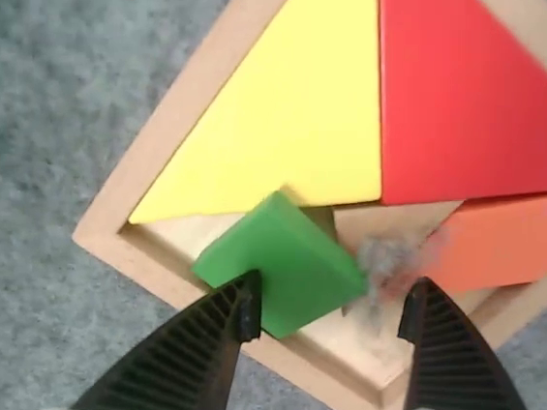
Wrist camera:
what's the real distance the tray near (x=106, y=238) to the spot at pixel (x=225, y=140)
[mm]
43 mm
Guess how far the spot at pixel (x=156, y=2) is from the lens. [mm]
108 mm
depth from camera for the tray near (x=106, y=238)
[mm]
121 mm
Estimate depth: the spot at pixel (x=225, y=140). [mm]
112 mm
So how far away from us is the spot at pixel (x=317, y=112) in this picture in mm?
108 mm
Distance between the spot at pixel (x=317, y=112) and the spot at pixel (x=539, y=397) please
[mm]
128 mm
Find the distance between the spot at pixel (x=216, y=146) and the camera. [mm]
112 mm
